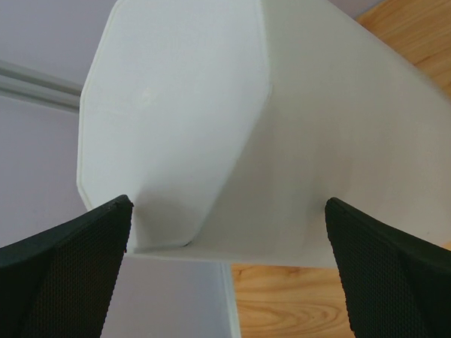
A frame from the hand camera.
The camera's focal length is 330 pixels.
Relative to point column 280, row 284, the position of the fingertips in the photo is higher.
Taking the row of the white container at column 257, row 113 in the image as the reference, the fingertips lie below it.
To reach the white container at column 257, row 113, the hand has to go right.
